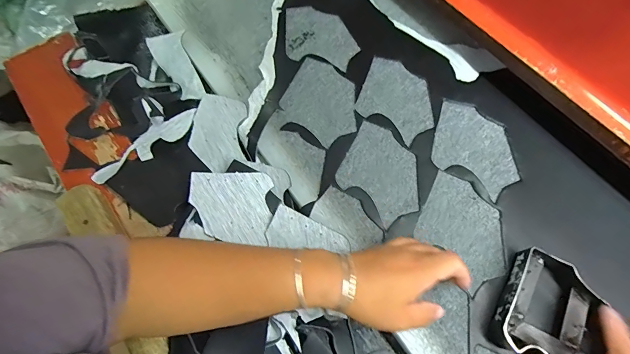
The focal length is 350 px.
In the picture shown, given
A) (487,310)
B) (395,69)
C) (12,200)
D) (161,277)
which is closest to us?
(161,277)

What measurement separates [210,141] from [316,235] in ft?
0.659

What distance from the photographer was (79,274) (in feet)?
0.844

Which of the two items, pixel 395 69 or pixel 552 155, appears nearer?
pixel 552 155

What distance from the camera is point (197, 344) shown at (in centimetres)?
33.6

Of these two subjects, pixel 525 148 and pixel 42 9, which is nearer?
pixel 525 148

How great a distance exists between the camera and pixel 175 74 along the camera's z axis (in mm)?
530

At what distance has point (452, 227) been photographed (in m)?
0.413

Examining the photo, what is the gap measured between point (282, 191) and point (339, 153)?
0.088 meters

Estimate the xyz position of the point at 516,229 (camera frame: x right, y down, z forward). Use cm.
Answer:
(24.0, 6.3, 41.2)

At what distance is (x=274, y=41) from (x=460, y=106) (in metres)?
0.288

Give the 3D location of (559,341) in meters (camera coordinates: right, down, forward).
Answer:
(0.244, 0.164, 0.345)

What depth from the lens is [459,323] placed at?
37.4cm

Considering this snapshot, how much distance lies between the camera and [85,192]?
407 mm

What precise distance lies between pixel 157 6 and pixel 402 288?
0.566m

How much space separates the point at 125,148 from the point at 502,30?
0.509 meters

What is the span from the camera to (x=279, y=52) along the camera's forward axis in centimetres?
51.7

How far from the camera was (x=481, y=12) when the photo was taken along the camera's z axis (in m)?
0.437

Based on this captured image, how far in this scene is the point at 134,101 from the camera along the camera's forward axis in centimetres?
48.0

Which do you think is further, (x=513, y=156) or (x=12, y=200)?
(x=12, y=200)

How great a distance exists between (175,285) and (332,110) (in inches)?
11.58

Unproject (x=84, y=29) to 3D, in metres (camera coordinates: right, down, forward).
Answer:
(-0.350, -0.223, 0.524)

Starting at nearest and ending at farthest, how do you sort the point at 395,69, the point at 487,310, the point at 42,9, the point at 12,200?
the point at 487,310
the point at 395,69
the point at 42,9
the point at 12,200
